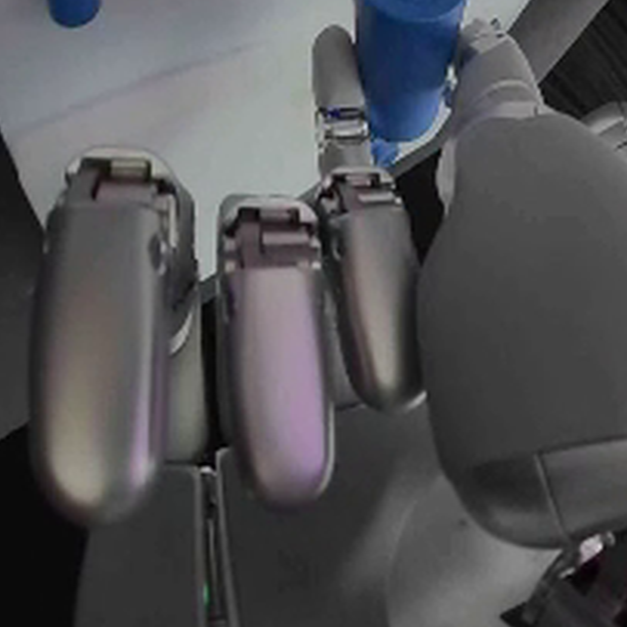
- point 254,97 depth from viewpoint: 19.5 cm
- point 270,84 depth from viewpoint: 19.4 cm
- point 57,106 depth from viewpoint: 12.9 cm
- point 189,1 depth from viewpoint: 12.5 cm
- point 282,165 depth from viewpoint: 27.8 cm
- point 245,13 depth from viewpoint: 14.5 cm
